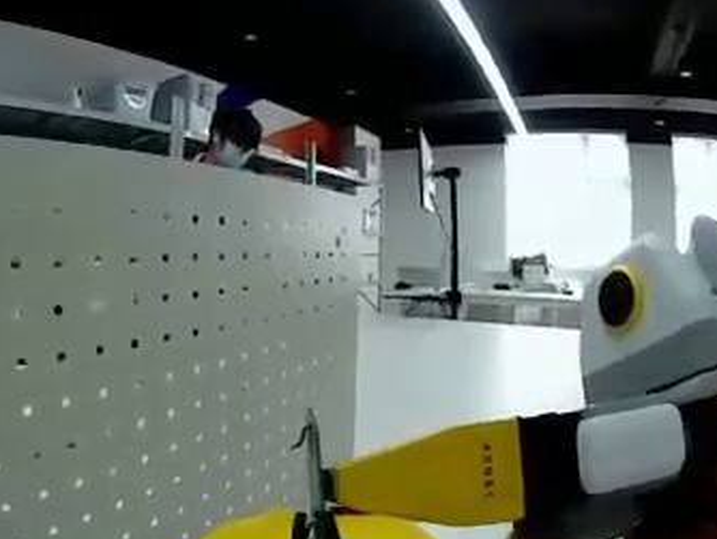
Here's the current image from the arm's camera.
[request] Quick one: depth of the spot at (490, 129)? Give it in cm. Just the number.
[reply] 538.2
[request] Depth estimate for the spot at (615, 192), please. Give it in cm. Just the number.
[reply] 489.9
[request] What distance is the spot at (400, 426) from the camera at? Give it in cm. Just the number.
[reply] 78.3
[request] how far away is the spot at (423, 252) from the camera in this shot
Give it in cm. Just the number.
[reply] 518.1
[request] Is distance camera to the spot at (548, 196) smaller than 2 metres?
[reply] No
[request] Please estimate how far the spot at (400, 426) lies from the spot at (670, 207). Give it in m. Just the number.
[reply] 5.525
